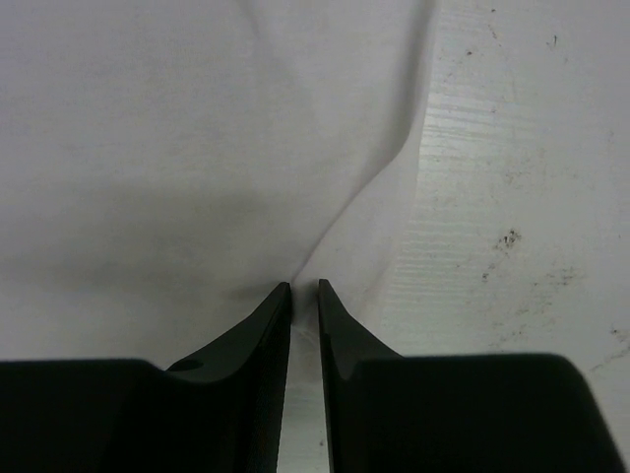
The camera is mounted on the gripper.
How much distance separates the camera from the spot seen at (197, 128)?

about 14.1 centimetres

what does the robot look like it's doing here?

it seems to be handling a piece of white fabric on a flat surface, maybe to fold or move it.

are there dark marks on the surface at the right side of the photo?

yes, a few dark specks and smudges

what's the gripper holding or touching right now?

a bit of white fabric

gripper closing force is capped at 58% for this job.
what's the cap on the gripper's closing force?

the closing force is capped at 58%.

